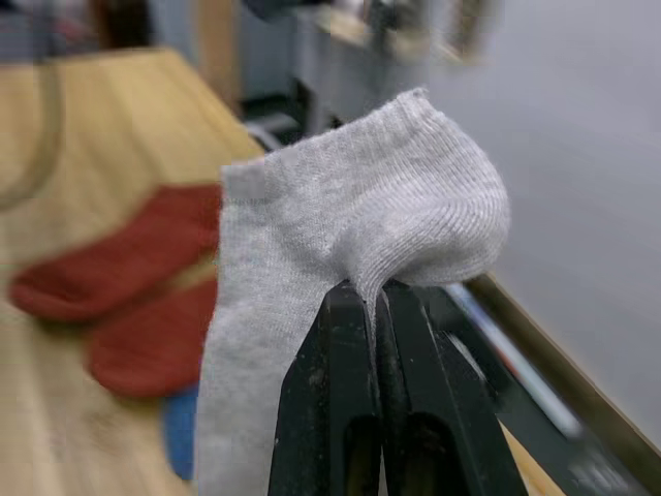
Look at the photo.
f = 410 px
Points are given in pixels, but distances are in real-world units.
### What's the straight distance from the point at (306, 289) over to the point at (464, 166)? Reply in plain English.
Straight line: 5.2 centimeters.

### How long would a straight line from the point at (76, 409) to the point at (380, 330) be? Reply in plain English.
They're about 26.3 centimeters apart.

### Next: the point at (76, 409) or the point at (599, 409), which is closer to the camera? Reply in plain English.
Pretty sure it's the point at (76, 409).

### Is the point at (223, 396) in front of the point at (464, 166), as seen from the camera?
No

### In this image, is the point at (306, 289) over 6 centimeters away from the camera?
Yes

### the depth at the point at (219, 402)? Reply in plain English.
The camera is 11.7 centimeters from the point at (219, 402).

